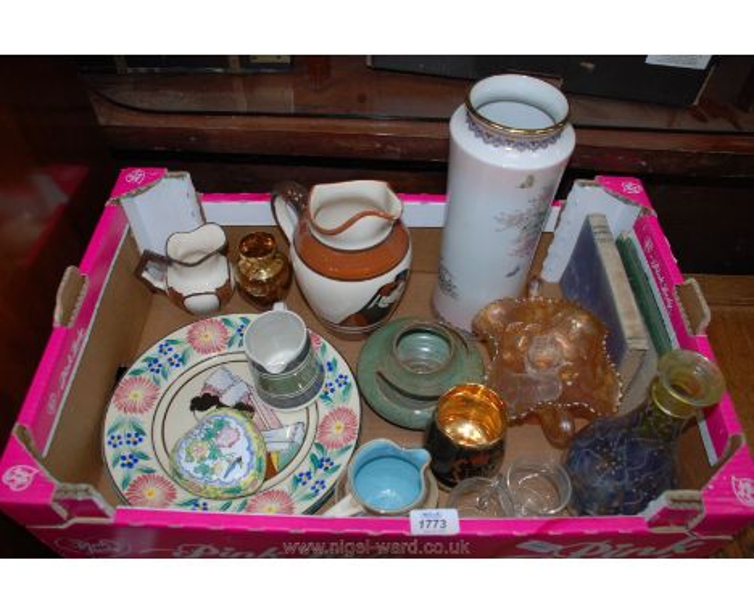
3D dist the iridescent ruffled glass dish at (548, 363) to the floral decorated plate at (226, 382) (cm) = 34
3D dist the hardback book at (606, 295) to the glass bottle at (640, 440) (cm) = 16
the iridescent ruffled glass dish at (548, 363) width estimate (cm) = 16
